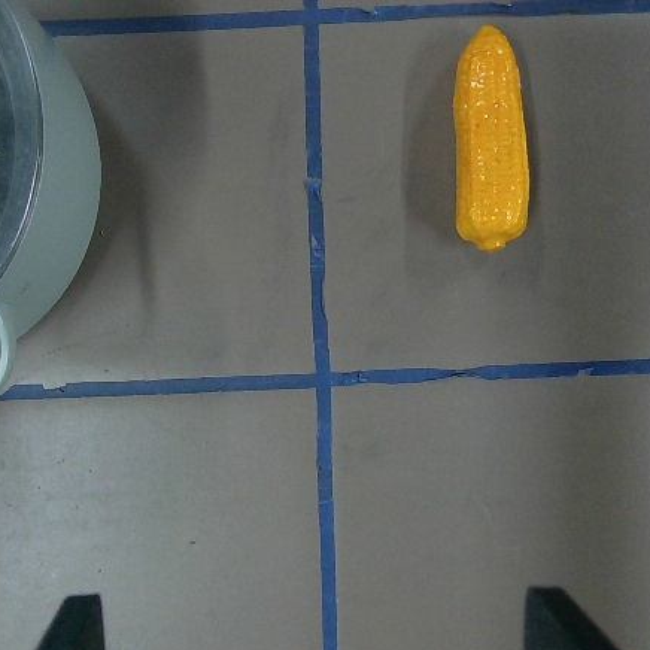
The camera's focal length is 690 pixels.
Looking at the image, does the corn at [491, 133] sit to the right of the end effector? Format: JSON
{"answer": true}
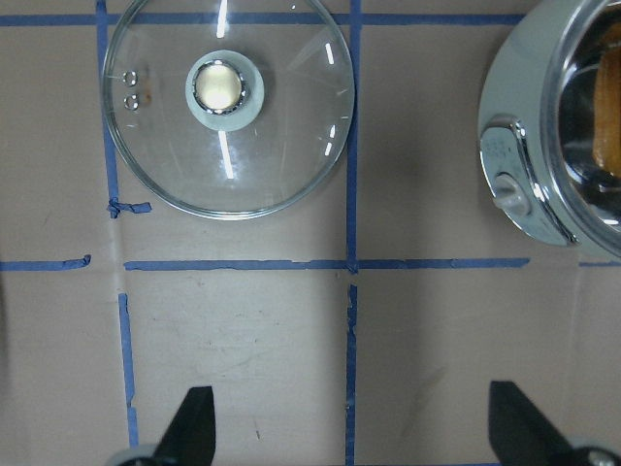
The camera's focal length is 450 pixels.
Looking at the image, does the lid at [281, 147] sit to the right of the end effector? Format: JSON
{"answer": false}
